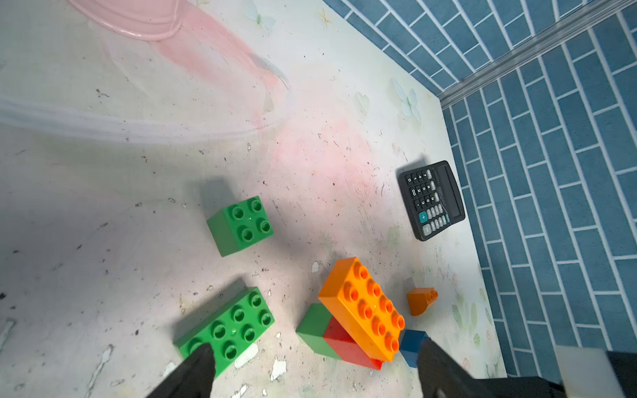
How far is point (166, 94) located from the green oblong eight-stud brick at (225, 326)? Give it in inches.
roughly 7.1 in
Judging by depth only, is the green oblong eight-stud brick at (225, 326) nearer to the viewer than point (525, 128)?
Yep.
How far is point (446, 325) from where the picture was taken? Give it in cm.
Approximately 40.5 cm.
